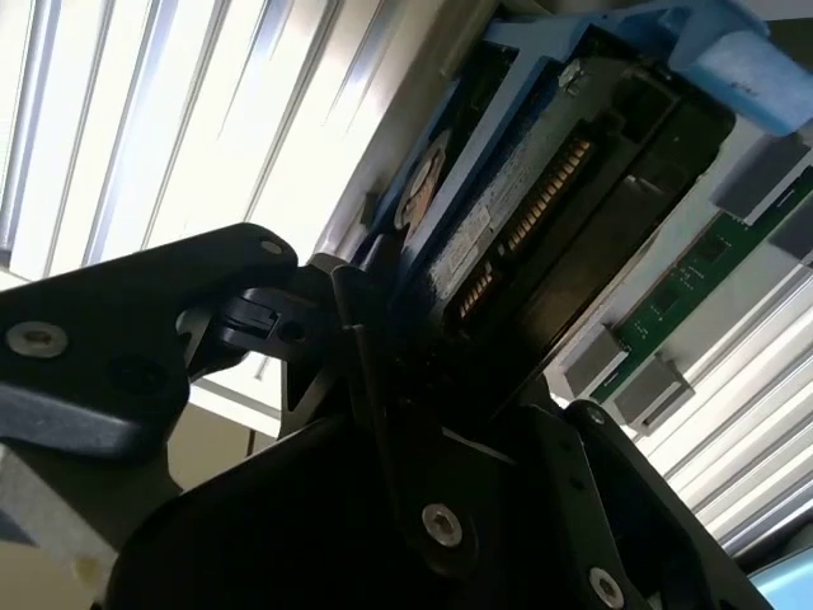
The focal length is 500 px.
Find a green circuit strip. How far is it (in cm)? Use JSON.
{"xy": [712, 254], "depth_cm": 22.9}
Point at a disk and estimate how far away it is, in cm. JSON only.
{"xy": [635, 167], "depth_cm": 8.1}
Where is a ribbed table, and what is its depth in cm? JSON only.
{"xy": [153, 115], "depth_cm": 21.9}
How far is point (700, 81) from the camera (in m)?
0.075
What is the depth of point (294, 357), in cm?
10.7
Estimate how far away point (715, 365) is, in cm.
27.9
